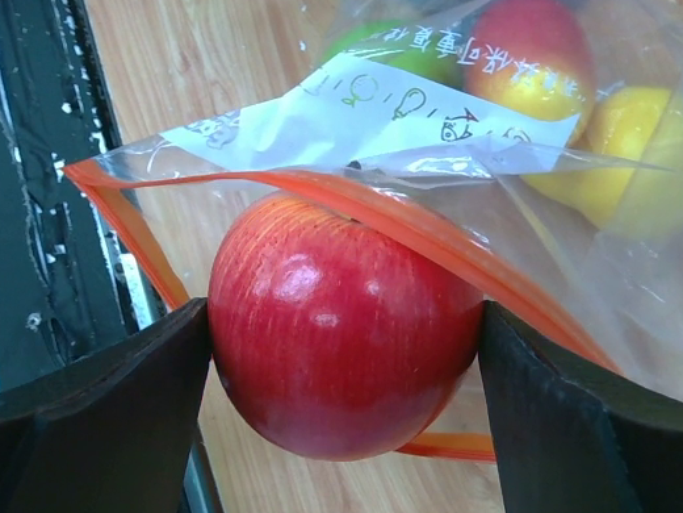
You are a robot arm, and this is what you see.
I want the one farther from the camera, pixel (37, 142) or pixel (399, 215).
Pixel (37, 142)
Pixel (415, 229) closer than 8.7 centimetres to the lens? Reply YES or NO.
NO
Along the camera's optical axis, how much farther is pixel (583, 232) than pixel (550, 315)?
11.5 centimetres
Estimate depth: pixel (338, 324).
11.3 centimetres
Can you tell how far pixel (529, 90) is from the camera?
20.5 centimetres
